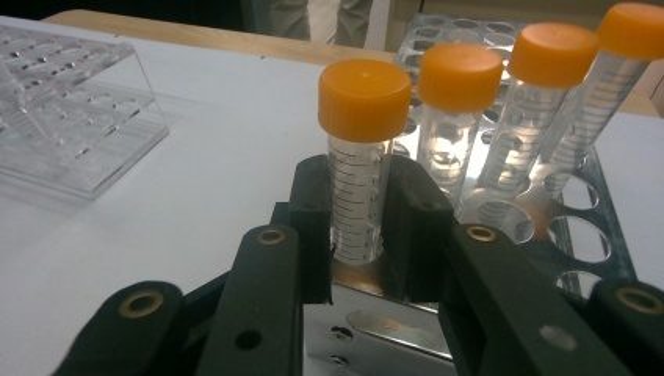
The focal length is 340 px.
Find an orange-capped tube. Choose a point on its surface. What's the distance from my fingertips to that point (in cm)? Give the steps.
Where the fingertips would meet: at (358, 207), depth: about 11.2 cm
Orange-capped tube: at (365, 88), depth: about 6.5 cm
Ahead = object depth - fingertip depth = 6.5 - 11.2 = -4.7 cm
Right of the fingertips: about -0.2 cm
Down from the fingertips: about -2.5 cm
Total distance = sqrt(ahead^2 + right^2 + down^2) = sqrt((-4.7)^2 + (-0.2)^2 + (-2.5)^2) = 5.3 cm
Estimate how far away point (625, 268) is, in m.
0.106
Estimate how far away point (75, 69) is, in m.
0.204
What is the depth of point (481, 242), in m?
0.071
